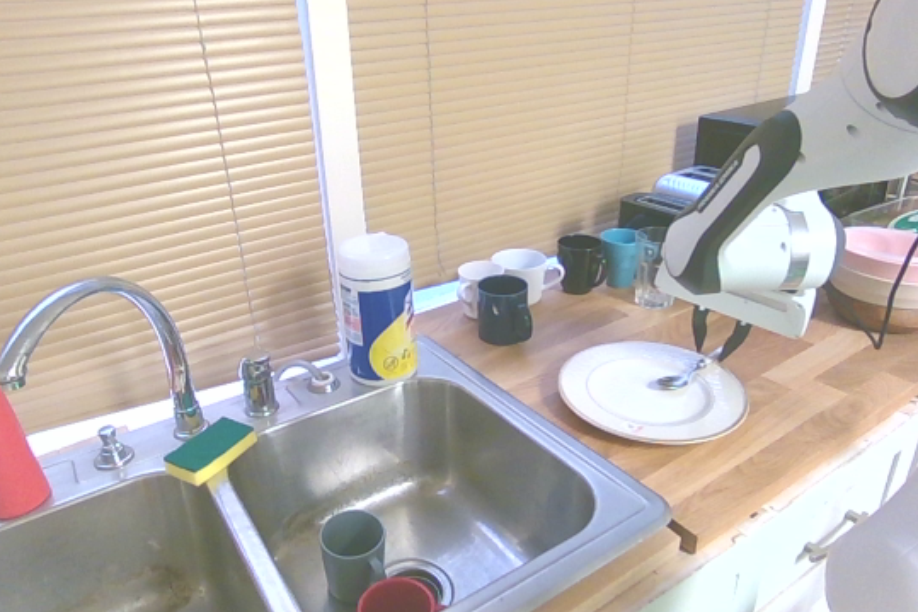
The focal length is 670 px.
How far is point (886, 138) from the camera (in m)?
0.51
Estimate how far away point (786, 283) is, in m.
0.72
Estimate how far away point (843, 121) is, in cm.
53.0
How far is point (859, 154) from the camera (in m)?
0.53
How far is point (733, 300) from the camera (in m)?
0.89
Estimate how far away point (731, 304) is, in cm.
89.9
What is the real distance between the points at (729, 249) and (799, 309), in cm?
21.5
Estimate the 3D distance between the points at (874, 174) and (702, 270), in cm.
19.3
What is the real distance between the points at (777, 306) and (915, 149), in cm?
38.5
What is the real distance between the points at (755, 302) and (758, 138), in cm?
34.8
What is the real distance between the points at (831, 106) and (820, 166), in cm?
4.9
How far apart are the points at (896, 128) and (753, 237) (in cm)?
21.6
